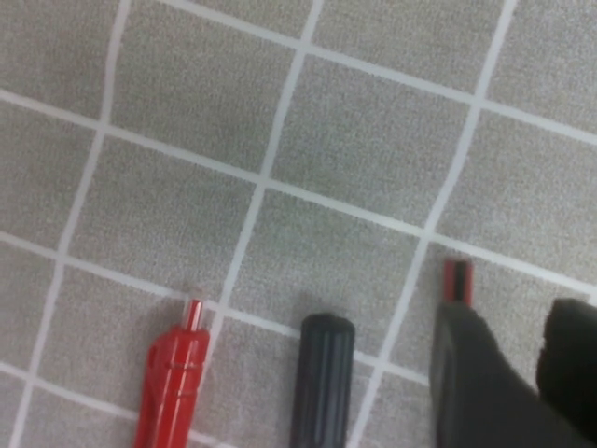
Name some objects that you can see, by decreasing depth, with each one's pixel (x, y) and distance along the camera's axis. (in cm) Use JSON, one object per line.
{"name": "red pen", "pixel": [175, 360], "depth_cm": 16.3}
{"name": "red and black stick", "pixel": [458, 273], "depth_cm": 15.8}

